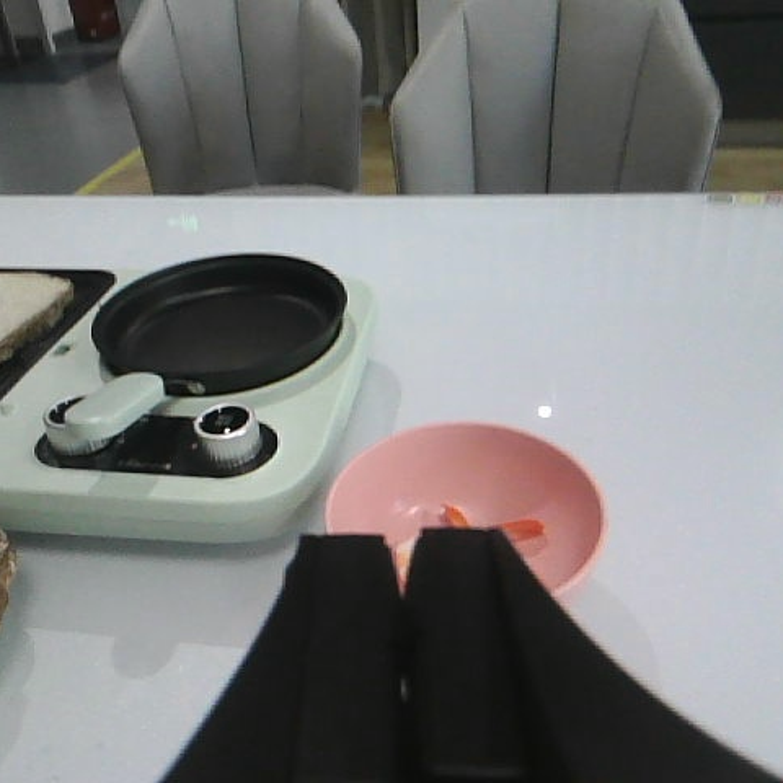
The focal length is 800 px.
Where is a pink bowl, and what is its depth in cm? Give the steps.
Position in the image: (495, 472)
Edge pixels: (352, 461), (603, 530)
Apparent size = √((603 - 352)² + (530 - 461)²) = 260 px
Real size ≈ 12.8 cm
Depth = focal length · real size / apparent size = 800 · 12.8 / 260 = 39.4 cm
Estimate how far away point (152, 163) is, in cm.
169.8
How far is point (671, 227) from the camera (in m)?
0.77
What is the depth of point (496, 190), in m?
1.32
